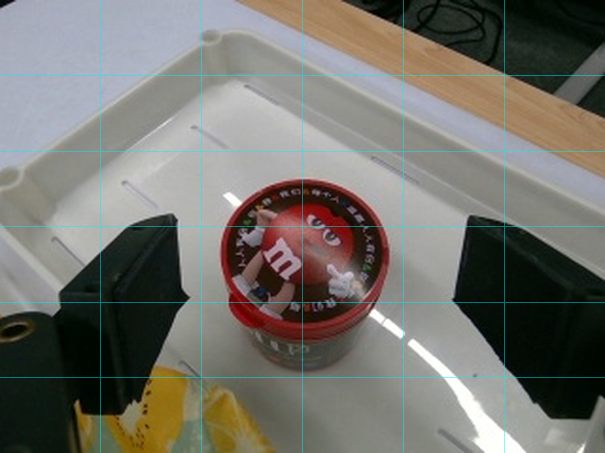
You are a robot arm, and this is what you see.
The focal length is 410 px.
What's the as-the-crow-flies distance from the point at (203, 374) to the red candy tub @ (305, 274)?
approx 9.4 centimetres
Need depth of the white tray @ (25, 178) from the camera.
Approximately 22.6 centimetres.
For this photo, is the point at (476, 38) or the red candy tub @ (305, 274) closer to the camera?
The red candy tub @ (305, 274), it seems.
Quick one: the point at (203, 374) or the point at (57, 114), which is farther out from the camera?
The point at (57, 114) sits farther back.
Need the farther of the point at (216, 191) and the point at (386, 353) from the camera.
The point at (216, 191) is deeper.
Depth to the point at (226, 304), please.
22.2 centimetres or so.
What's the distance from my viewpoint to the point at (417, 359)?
About 20.7 centimetres from the camera.
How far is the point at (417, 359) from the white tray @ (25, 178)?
It's about 23.6 centimetres.
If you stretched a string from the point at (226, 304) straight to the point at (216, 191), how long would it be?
I'd say 7.7 centimetres.
